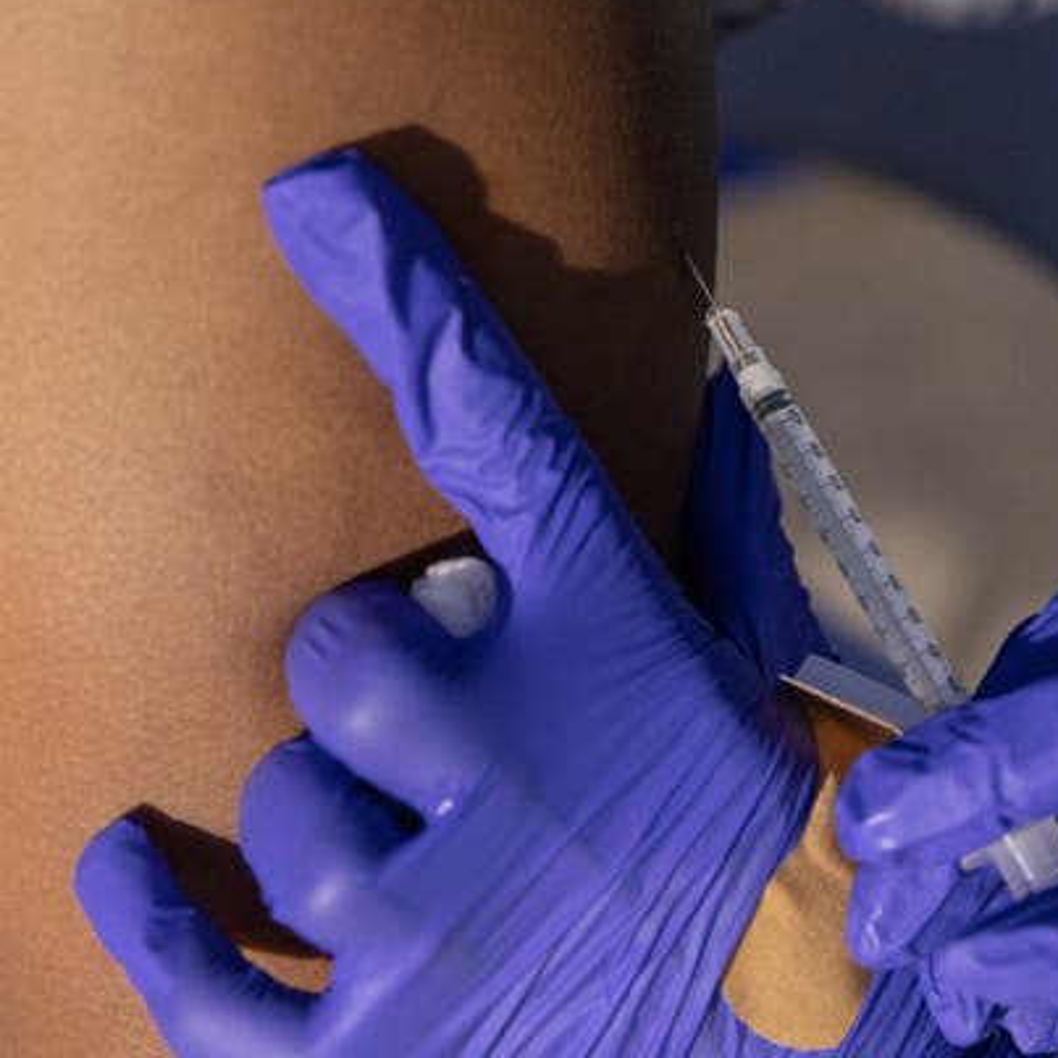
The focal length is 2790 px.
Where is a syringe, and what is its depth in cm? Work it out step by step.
Location: (872, 581)
Edges: (689, 266), (1051, 886)
Size in pixels = √((1051 − 689)² + (886 − 266)²) = 718 px
Physical size ≈ 10.5 cm
Depth = focal length × physical size / size in pixels = 2790 × 10.5 / 718 = 40.8 cm
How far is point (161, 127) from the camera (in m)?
0.330
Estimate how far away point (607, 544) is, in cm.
36.4
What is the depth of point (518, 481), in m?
0.351
